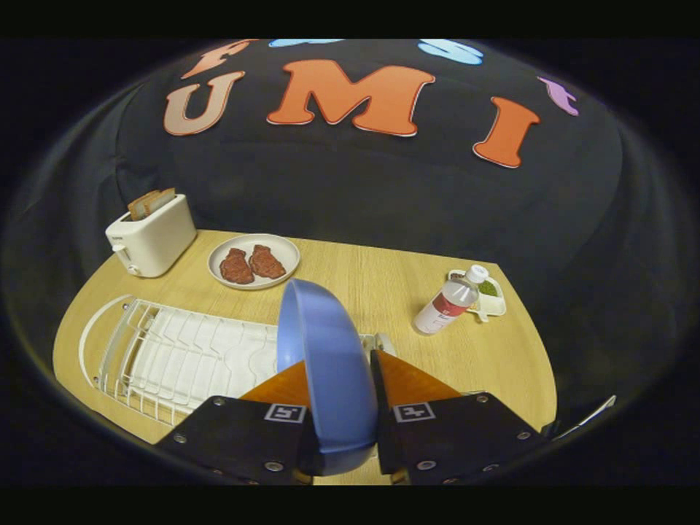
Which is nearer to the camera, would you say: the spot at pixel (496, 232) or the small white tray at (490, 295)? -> The small white tray at (490, 295)
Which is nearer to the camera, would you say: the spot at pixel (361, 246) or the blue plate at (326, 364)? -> The blue plate at (326, 364)
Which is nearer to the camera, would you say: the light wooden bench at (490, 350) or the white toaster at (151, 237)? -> The white toaster
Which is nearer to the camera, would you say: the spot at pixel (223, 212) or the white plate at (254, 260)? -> The white plate at (254, 260)
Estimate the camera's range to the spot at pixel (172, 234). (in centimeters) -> Approximately 40.7 centimeters
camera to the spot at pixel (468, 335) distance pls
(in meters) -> Approximately 0.418 meters
